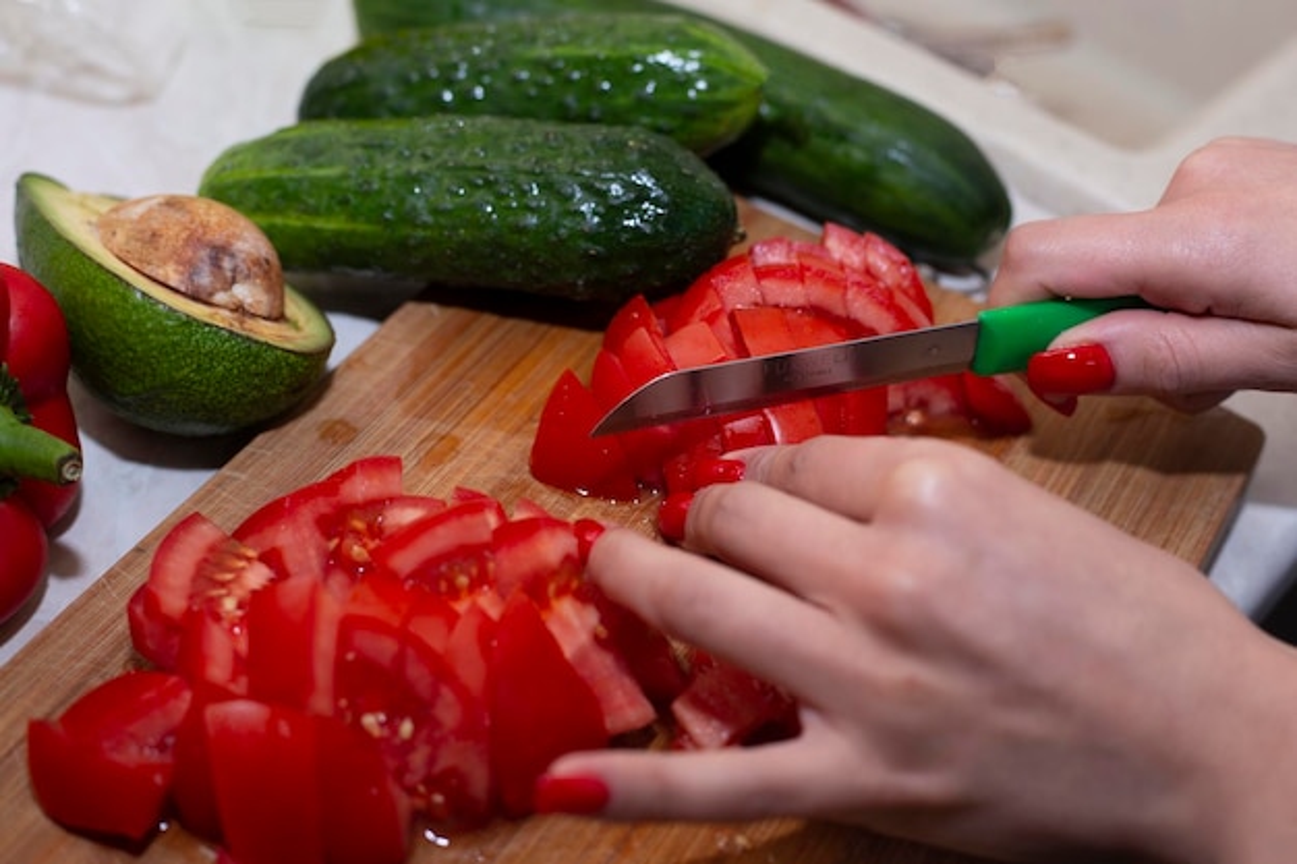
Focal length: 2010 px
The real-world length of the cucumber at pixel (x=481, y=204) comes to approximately 15 cm.
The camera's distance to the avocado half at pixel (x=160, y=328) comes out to 50 cm.
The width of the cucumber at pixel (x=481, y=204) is 5 cm.
